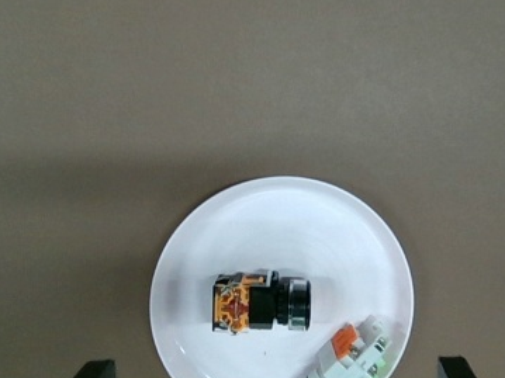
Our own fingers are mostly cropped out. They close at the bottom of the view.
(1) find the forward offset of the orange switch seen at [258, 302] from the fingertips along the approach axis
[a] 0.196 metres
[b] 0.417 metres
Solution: a
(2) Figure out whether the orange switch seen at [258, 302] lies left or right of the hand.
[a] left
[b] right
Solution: a
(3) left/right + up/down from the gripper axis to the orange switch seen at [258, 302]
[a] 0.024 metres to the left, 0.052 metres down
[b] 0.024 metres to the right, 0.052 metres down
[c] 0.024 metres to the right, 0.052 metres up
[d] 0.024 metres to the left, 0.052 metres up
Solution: a
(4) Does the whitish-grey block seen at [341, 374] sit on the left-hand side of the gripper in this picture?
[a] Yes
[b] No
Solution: b
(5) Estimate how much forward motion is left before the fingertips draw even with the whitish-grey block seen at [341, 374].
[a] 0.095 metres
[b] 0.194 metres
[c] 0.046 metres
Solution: b
